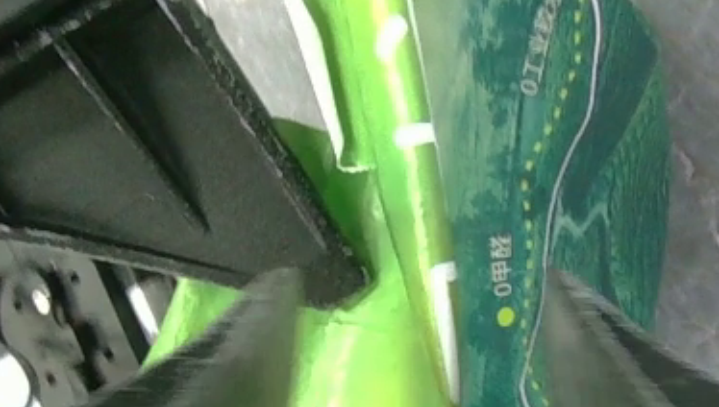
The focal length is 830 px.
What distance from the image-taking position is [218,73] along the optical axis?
17.0cm

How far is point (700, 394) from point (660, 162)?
20.5cm

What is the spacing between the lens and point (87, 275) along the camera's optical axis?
1.349 feet

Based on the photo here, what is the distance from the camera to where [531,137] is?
0.19 metres

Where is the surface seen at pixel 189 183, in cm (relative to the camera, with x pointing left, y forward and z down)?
(3.5, 17.7, -0.4)

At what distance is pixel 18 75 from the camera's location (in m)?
0.17

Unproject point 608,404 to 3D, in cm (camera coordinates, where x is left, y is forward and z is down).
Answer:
(-2.9, 9.4, 2.3)

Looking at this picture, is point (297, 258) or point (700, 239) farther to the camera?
point (700, 239)

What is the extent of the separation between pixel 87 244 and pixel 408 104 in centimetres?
7.2

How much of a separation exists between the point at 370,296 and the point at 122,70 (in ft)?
0.23

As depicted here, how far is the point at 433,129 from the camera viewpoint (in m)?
0.16

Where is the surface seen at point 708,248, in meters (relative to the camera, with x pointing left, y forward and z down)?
(-0.130, 0.297, 0.017)

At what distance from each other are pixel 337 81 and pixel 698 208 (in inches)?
7.23

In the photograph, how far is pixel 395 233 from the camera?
0.17 m

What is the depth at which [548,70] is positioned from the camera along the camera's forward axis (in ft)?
0.65

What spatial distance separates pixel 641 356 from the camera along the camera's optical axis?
10.0 cm

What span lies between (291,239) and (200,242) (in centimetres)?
1.9

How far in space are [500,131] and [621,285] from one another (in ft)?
0.29

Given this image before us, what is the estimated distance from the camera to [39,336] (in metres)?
0.43
